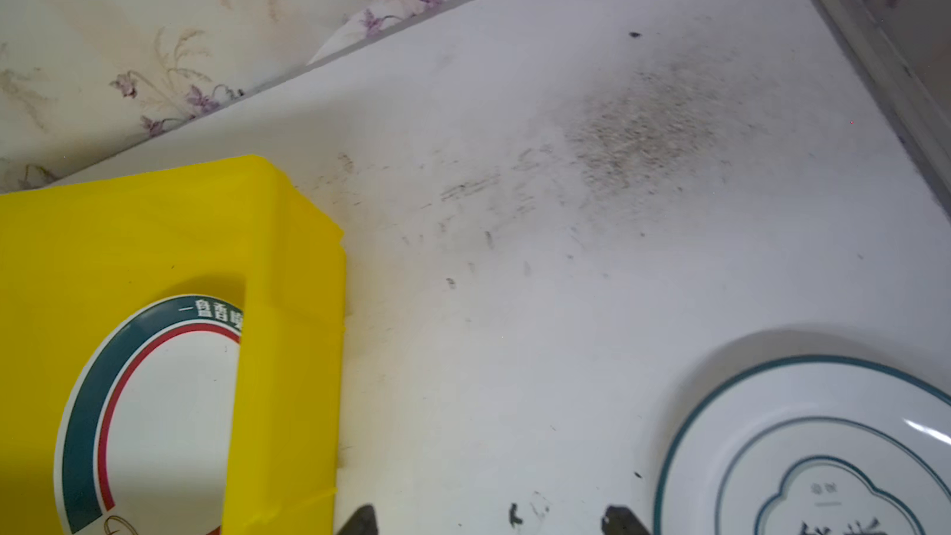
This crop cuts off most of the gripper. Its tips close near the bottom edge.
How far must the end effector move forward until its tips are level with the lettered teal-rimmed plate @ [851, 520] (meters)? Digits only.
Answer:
0.08
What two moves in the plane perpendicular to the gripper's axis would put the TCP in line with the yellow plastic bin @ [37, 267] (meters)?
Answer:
0.35 left, 0.03 down
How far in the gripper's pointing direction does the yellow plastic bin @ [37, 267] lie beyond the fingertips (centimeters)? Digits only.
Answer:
23
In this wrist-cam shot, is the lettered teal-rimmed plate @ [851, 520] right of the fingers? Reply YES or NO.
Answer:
YES.
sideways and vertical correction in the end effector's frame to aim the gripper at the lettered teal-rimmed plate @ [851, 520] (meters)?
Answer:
0.20 right, 0.11 down
